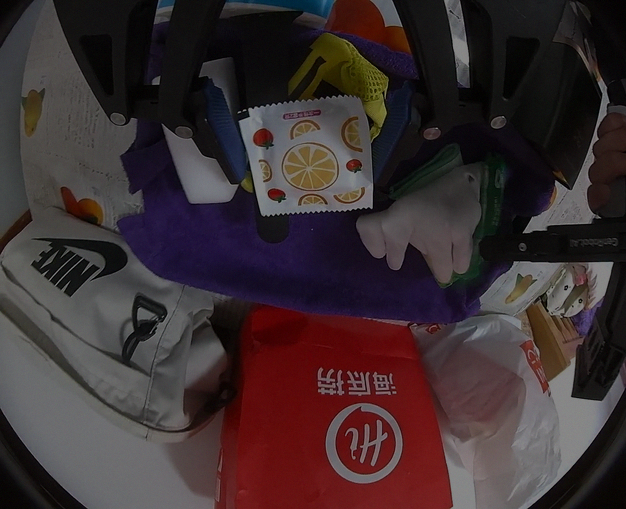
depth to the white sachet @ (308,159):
0.115 meters
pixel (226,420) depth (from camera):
0.188 meters
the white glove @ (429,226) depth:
0.150 meters
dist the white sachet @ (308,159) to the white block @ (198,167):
0.059 meters
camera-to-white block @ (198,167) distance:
0.116 meters
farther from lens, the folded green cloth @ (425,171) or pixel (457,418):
pixel (457,418)
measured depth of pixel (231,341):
0.267 meters
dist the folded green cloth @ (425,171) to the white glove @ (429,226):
0.044 meters
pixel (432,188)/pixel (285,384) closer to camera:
pixel (432,188)
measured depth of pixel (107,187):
0.176 meters
